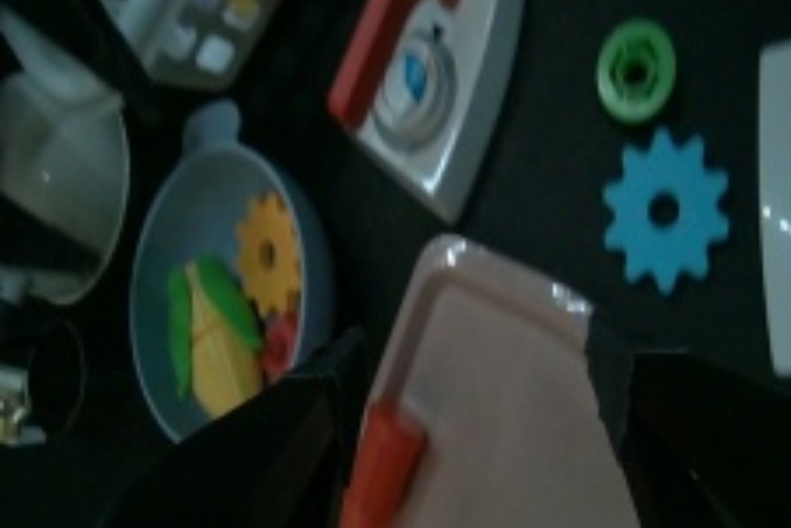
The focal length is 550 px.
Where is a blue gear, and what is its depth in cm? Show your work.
Location: (670, 173)
Endpoints: (614, 211), (719, 211)
Size in pixels = 719 − 614 = 105 px
Actual size ≈ 4.2 cm
Depth = focal length × actual size / size in pixels = 550 × 4.2 / 105 = 22.0 cm
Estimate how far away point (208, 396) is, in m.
0.285
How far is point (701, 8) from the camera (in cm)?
23.7
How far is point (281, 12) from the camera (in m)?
0.333
